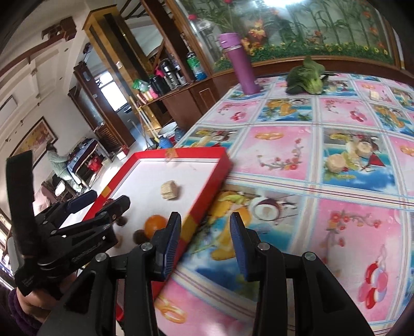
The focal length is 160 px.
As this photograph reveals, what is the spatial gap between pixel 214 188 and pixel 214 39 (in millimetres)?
1470

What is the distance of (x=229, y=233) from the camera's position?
16.8cm

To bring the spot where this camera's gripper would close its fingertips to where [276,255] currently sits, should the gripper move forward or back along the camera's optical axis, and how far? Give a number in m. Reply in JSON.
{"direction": "back", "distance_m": 0.063}

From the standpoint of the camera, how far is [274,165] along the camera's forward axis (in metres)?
0.213

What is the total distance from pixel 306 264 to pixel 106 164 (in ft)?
13.404

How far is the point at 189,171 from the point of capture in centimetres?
26.4

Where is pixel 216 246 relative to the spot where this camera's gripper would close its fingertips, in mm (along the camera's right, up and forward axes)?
(11, -42, 32)

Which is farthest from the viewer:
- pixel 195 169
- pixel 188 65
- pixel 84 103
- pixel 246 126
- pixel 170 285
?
pixel 84 103

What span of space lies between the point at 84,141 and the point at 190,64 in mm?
3835

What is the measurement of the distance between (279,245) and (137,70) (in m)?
2.263

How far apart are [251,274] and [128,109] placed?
4667 mm

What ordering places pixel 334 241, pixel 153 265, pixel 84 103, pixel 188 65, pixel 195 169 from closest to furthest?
pixel 153 265, pixel 334 241, pixel 195 169, pixel 188 65, pixel 84 103

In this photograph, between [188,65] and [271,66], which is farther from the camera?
[188,65]

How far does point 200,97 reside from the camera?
1384 mm

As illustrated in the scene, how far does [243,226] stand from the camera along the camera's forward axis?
3.85 inches

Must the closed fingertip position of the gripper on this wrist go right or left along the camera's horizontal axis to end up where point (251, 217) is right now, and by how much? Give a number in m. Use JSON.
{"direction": "right", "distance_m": 0.052}

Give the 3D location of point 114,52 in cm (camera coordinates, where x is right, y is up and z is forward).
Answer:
(-113.3, 154.2, 129.9)

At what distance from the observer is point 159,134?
1931 millimetres

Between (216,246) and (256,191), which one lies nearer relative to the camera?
(216,246)

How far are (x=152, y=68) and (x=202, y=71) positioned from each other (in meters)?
0.927

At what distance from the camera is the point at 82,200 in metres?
0.176

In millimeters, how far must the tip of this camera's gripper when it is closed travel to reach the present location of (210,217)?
69

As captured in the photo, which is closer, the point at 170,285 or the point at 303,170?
the point at 170,285

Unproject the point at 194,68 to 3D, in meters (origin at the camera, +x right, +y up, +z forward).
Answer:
(-0.099, 0.977, 1.217)

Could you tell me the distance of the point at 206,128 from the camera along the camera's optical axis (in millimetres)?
373

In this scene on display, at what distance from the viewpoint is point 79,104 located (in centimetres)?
319.5

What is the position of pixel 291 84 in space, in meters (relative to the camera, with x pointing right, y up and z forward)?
(0.223, 0.233, 0.317)
